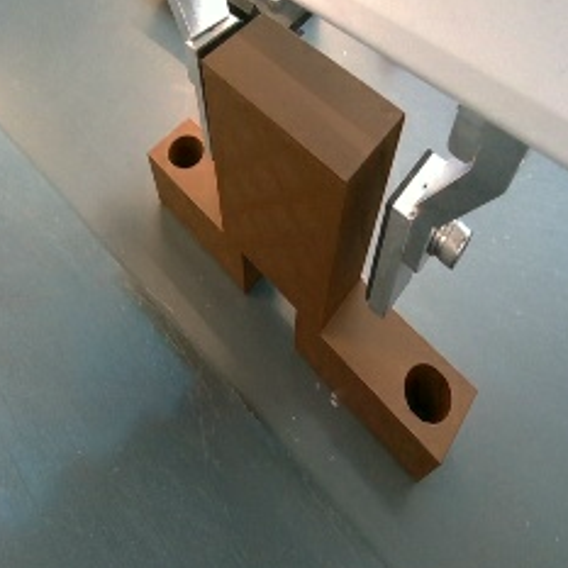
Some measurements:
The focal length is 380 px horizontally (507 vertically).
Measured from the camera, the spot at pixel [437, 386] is 163 mm away.
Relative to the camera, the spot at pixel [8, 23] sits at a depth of 297 mm.
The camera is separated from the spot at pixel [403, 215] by 111 mm.
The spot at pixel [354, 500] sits 165 mm from the camera.
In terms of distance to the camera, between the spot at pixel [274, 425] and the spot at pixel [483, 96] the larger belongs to the spot at pixel [274, 425].
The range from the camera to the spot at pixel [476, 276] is 214 mm.
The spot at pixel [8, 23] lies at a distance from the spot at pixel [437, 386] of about 367 mm.
